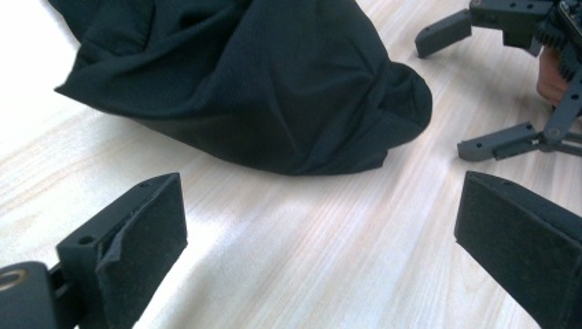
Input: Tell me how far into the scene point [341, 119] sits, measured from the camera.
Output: That's 14.9 centimetres.
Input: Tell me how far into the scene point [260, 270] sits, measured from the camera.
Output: That's 14.1 centimetres.
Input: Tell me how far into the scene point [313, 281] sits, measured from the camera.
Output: That's 14.4 centimetres.
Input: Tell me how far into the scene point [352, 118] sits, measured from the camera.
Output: That's 15.0 centimetres.
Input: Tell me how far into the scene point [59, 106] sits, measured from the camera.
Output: That's 15.3 centimetres.
